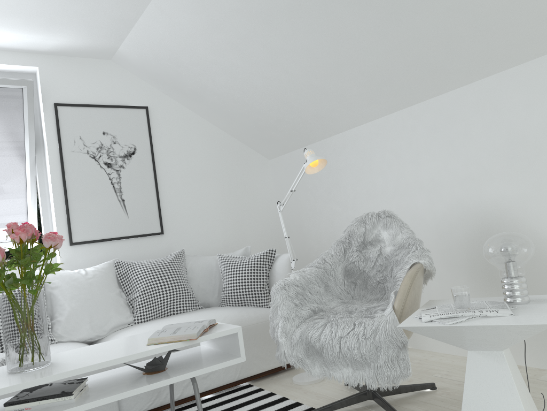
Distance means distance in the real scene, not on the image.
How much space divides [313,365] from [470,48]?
1.83 metres

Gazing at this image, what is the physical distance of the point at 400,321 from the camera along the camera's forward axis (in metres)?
2.03

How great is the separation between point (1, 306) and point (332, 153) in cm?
260

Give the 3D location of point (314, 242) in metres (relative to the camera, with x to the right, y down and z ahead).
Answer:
(0.36, 0.32, 4.09)

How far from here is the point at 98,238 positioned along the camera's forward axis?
3.60 meters

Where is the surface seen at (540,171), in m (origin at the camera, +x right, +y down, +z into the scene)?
(1.39, -0.18, 2.47)

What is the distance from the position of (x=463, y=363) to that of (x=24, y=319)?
2371 millimetres

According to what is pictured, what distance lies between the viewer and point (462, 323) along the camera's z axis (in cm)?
165

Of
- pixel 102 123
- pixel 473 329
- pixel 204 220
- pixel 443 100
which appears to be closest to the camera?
pixel 473 329

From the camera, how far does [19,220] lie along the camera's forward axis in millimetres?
3717

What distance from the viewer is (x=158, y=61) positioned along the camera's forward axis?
3624 mm

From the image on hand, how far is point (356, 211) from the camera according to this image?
363 cm

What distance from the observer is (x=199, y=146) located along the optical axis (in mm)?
4172

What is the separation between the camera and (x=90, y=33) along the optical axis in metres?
3.34

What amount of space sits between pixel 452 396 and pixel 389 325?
68 centimetres

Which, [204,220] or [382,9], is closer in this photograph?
[382,9]

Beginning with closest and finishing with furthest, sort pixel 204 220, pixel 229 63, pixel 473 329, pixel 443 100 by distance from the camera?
pixel 473 329, pixel 443 100, pixel 229 63, pixel 204 220

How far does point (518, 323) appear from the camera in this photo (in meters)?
1.55

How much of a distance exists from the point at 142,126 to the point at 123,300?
149cm

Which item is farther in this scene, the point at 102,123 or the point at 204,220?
the point at 204,220

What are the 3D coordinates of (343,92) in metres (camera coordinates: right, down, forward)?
(0.48, -0.77, 3.23)

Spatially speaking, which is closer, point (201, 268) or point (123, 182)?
point (201, 268)

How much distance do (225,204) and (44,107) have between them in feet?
5.35
